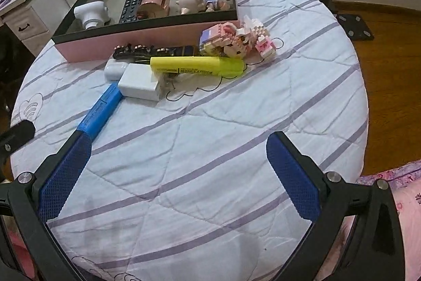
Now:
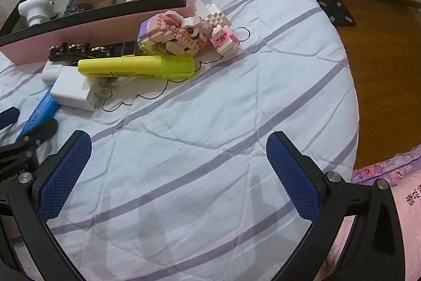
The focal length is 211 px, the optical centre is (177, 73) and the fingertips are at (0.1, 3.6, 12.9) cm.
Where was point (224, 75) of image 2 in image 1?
[265, 73]
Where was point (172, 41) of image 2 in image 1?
[228, 46]
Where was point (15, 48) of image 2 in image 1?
[72, 46]
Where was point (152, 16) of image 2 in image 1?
[213, 26]
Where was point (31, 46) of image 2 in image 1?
[90, 46]
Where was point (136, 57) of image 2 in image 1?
[200, 57]
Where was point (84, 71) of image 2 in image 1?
[155, 66]
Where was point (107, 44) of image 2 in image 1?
[169, 47]
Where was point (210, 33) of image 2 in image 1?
[255, 41]
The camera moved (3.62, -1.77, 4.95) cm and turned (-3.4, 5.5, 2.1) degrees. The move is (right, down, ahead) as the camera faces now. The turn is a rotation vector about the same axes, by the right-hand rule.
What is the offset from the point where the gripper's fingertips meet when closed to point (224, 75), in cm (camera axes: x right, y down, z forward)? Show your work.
Same point in image 1: (265, 73)
Lens distortion: too large to triangulate
Depth ≈ 18.0 cm
Right of the camera = (x − centre x) × depth ÷ focal length = (224 − 177) × 18.0 ÷ 211 = 4.0 cm
Down from the camera = (y − centre y) × depth ÷ focal length = (75 − 73) × 18.0 ÷ 211 = 0.2 cm
From the fingertips = (right, down, depth) − fingertips = (4.0, 0.2, 18.0) − (0.1, 3.6, 12.9) = (3.9, -3.4, 5.1) cm
Between the fingers? no
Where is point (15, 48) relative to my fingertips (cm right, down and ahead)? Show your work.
Same point in image 1: (72, 46)
Lens distortion: too large to triangulate
Depth ≈ 22.5 cm
Right of the camera ≈ -22.4 cm
Down from the camera ≈ -3.5 cm
From the fingertips = (right, down, depth) − fingertips = (-22.4, -3.5, 22.5) − (0.1, 3.6, 12.9) = (-22.5, -7.1, 9.6) cm
Between the fingers? no
